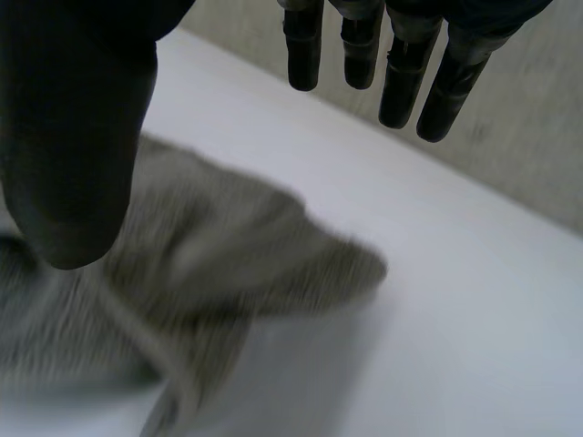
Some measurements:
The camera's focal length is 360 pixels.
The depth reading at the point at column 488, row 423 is 11 inches.
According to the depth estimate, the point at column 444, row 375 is 12 inches from the camera.
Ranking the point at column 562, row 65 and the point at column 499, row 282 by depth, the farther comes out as the point at column 562, row 65.
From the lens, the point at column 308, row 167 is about 20 inches away.
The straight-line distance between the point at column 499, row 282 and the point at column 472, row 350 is 5 inches.
